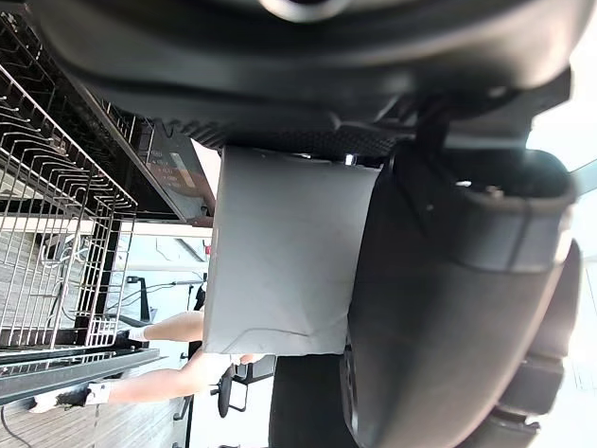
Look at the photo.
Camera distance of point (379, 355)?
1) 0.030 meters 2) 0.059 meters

2

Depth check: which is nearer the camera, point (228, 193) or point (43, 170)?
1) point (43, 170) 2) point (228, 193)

2

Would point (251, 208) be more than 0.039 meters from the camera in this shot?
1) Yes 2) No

1

